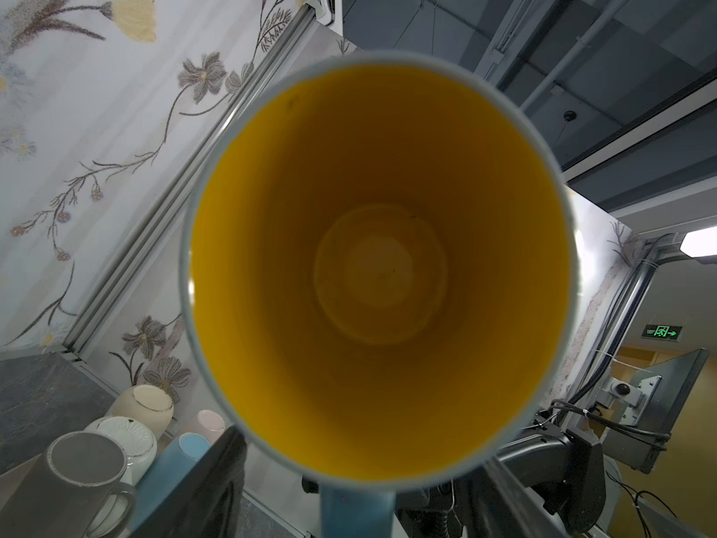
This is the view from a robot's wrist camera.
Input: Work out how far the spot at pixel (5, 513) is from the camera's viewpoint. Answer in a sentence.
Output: The spot at pixel (5, 513) is at a depth of 0.279 m.
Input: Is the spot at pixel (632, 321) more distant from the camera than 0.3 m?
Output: Yes
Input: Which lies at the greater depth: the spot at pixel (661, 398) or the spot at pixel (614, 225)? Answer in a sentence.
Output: In this photo, of the spot at pixel (661, 398) and the spot at pixel (614, 225), the more distant one is the spot at pixel (614, 225).
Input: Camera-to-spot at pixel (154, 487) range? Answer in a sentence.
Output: The distance between the lens and the spot at pixel (154, 487) is 0.409 m.
